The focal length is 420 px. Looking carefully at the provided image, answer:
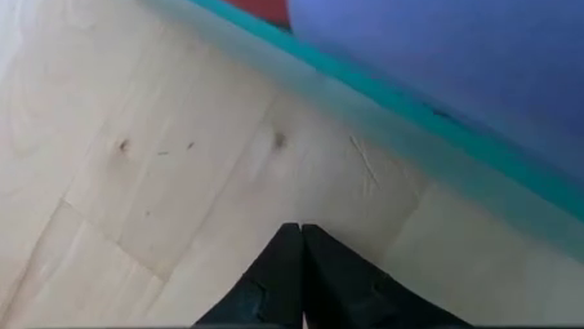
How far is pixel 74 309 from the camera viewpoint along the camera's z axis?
12.9cm

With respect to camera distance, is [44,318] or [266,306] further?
[44,318]

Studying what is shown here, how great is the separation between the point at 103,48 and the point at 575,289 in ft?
0.491

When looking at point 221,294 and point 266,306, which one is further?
point 221,294

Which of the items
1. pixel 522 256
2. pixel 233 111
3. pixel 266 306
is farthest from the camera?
pixel 233 111

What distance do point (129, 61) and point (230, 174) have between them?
0.052 m

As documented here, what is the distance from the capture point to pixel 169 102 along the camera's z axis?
5.07 inches

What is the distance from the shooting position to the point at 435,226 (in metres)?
0.107

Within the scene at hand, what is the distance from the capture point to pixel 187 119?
127mm

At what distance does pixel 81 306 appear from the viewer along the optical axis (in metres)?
0.128

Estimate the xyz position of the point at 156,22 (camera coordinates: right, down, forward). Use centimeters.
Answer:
(-4.4, -4.6, 13.2)

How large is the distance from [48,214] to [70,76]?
4.8 centimetres

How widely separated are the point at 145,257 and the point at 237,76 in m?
0.062

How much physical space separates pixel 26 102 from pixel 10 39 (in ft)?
0.086

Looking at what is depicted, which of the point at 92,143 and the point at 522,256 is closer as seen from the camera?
the point at 522,256

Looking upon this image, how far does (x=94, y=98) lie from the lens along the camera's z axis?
135 millimetres

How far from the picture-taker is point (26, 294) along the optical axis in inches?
5.24

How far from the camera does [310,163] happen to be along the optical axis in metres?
0.116

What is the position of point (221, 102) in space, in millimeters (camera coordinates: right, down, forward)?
(-22, -19, 125)

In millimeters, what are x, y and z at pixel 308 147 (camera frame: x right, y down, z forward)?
(4, -5, 116)

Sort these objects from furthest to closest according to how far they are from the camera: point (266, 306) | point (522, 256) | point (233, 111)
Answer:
point (233, 111), point (522, 256), point (266, 306)

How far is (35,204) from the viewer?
0.136 metres

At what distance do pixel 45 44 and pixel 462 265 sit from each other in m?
0.150
